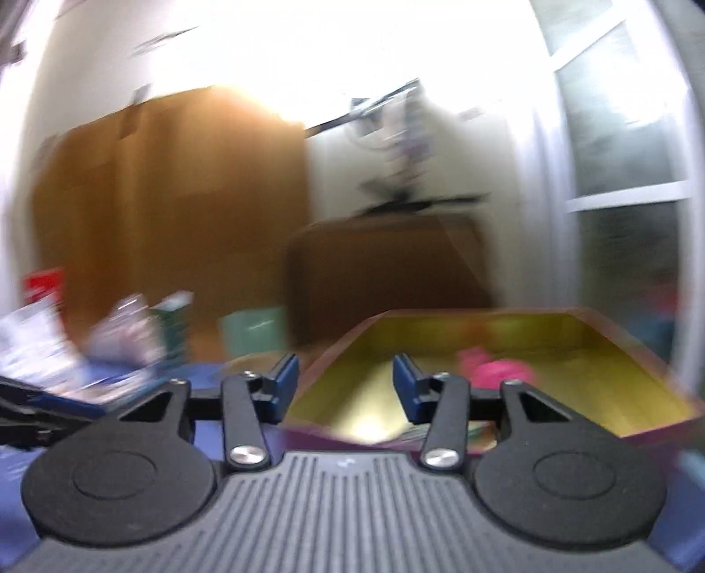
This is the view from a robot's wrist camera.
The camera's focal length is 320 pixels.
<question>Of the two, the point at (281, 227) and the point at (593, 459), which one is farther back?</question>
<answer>point at (281, 227)</answer>
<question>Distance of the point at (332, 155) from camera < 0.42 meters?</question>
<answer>No</answer>
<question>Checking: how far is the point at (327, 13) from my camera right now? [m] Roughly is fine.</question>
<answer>0.54</answer>
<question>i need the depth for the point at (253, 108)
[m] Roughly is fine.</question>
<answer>0.56</answer>
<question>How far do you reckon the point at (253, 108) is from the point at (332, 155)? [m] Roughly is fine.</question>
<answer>0.19</answer>
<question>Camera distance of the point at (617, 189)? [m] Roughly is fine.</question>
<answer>0.36</answer>
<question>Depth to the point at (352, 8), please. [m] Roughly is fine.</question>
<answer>0.54</answer>
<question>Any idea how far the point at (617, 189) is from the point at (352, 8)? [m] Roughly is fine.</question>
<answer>0.64</answer>
